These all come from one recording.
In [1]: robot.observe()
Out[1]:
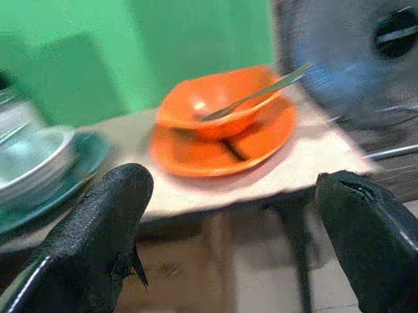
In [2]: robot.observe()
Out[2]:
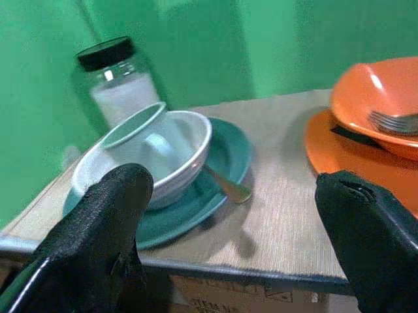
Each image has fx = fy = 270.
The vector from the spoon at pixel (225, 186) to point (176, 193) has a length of two inches.
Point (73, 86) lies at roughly eighteen inches from the camera.
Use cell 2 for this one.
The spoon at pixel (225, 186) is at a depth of ten inches.
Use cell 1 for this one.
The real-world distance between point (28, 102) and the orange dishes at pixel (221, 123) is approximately seventeen inches.
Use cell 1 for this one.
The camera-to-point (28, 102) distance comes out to twenty-one inches.
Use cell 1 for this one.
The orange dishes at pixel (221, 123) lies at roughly twelve inches from the camera.
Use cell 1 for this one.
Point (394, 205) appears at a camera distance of three inches.
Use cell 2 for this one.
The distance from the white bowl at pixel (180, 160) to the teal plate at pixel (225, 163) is three inches.
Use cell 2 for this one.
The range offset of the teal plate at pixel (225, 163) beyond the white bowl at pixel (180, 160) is two inches.
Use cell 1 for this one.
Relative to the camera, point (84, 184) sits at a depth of fourteen inches.
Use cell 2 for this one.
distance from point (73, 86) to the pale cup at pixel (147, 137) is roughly eleven inches
